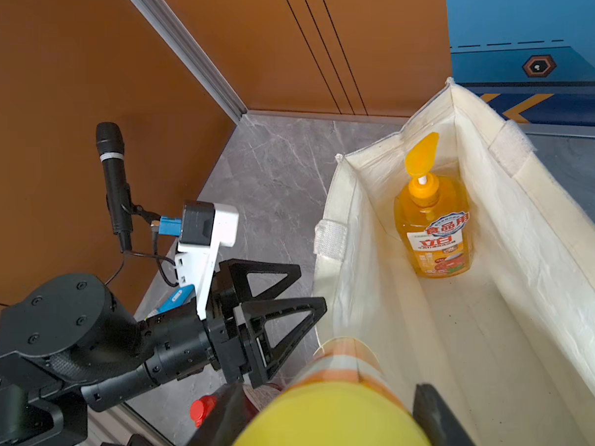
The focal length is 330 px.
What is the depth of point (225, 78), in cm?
90.3
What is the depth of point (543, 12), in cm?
46.7
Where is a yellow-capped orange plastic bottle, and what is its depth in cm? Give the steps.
Pixel: (430, 204)
Endpoints: (394, 209), (468, 201)
Apparent size = sqrt((468 - 394)^2 + (209 - 201)^2) = 74 px
True size ≈ 8.9 cm
Distance from the camera = focal length * true size / apparent size = 330 * 8.9 / 74 = 39.7 cm
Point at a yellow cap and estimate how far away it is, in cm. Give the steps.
Pixel: (421, 159)
Endpoints: (421, 140), (422, 206)
Apparent size = sqrt((422 - 421)^2 + (206 - 140)^2) = 66 px
True size ≈ 7.4 cm
Distance from the camera = focal length * true size / apparent size = 330 * 7.4 / 66 = 37.0 cm
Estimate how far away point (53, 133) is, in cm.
62.7
